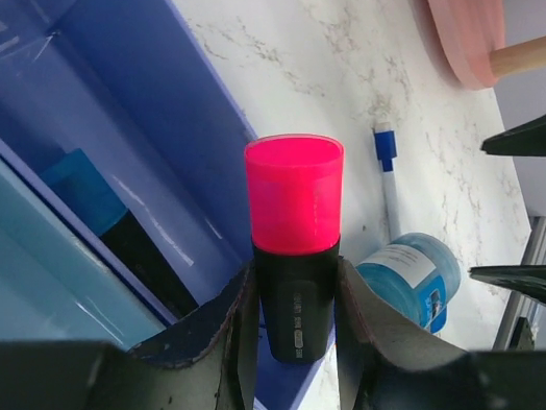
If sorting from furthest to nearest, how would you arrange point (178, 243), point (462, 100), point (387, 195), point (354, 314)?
point (462, 100)
point (387, 195)
point (178, 243)
point (354, 314)

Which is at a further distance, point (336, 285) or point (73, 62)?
point (73, 62)

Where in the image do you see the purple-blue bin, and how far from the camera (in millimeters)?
(196,123), 176 millimeters

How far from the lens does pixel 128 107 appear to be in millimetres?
196

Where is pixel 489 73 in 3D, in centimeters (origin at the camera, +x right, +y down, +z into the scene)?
(24.1, -14.6, 44.1)

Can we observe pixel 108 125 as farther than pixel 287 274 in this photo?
Yes

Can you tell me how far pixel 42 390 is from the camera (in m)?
0.033

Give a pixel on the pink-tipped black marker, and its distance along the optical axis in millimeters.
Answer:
[293, 200], 109 millimeters

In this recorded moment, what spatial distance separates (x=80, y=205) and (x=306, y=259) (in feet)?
0.331

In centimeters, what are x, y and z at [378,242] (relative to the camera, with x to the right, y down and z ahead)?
(9.0, 3.2, 34.1)

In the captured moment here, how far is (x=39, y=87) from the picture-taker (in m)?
0.176

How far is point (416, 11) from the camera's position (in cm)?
39.4

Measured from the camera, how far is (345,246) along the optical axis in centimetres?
31.1

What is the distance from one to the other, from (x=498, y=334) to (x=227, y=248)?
468 mm

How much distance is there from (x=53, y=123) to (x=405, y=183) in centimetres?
29.0

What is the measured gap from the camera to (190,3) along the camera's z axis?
0.748 feet

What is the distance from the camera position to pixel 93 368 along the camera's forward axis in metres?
0.035

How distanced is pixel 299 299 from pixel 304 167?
4.5 centimetres

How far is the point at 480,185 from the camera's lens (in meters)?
0.493
